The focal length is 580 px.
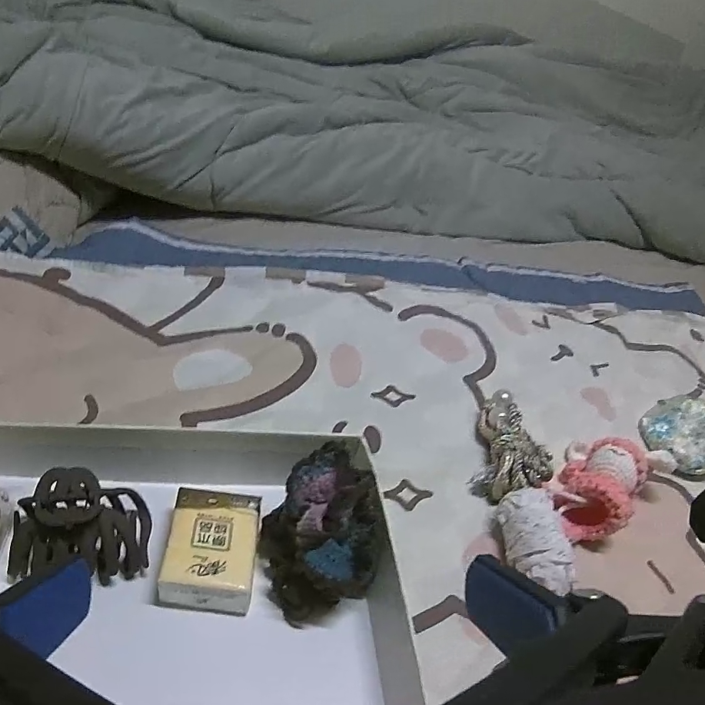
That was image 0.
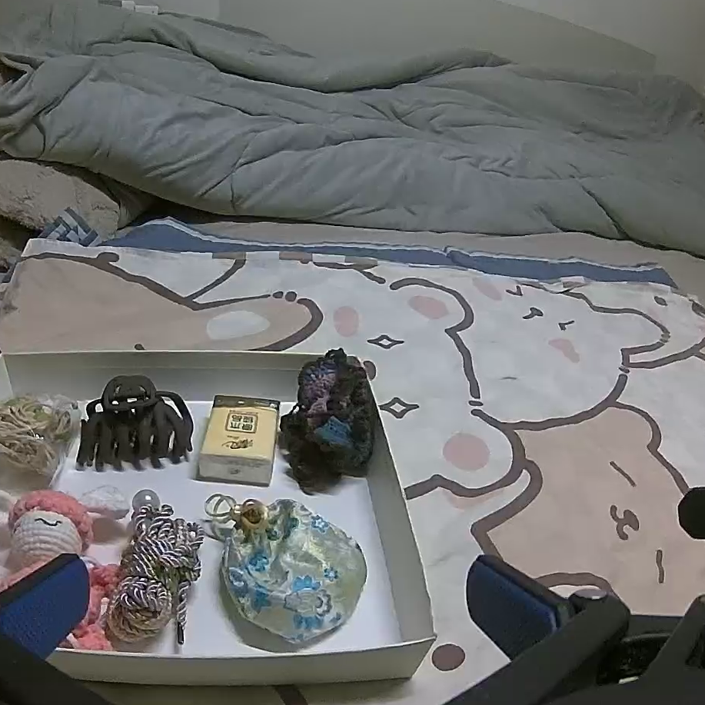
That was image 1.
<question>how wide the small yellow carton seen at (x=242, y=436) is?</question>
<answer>About 0.05 m</answer>
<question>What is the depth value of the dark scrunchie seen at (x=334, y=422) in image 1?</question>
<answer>About 0.41 m</answer>
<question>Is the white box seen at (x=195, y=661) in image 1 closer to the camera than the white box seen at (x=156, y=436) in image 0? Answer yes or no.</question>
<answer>Yes</answer>
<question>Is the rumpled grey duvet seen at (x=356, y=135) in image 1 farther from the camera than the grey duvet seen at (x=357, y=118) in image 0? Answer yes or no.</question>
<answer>Yes</answer>
